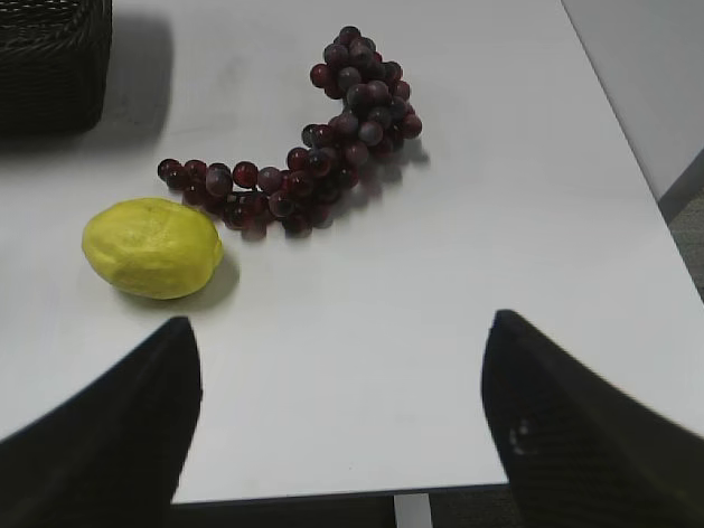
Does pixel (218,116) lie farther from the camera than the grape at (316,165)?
yes
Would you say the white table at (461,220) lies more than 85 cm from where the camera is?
no
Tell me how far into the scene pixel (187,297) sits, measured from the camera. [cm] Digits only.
37
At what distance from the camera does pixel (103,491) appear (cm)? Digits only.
8
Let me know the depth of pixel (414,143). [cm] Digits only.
45
